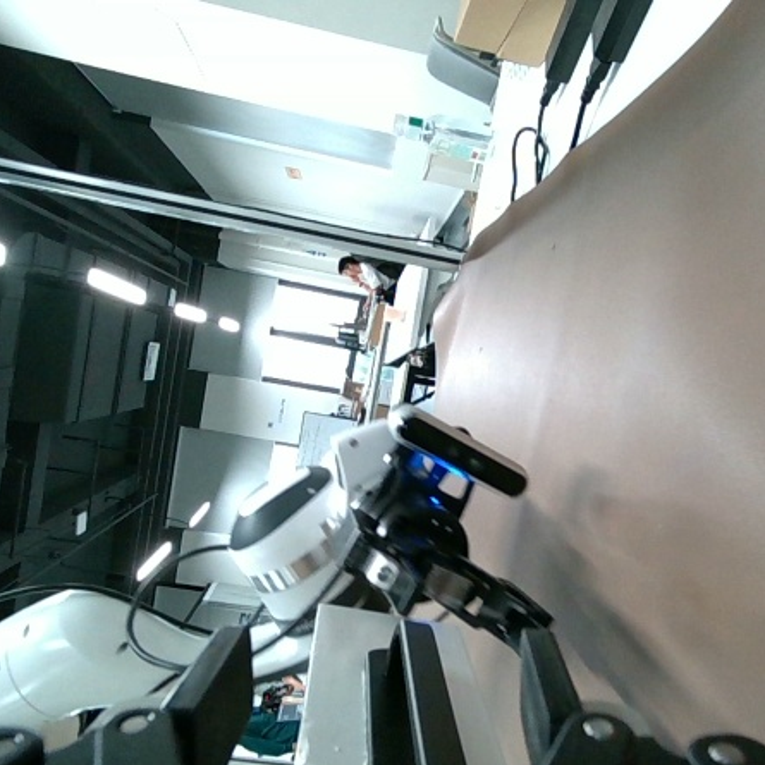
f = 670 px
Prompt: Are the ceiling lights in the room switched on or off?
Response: Switched on

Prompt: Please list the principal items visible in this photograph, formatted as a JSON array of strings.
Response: ["white robot arm", "black gripper fingers", "camera bar with blue light", "brown-covered table", "clear plastic bottle", "cardboard box", "black cables", "ceiling lights", "windows", "people"]

Prompt: Is the point seen at [432, 745] less than 0.01 m from the gripper's fingertips? Format: JSON
Response: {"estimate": false}

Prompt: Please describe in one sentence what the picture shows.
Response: The picture is a sideways view of an indoor workspace in which a white robot arm with a black gripper and a mounted camera bar is positioned beside a brown-covered table, with people and windows in the background.

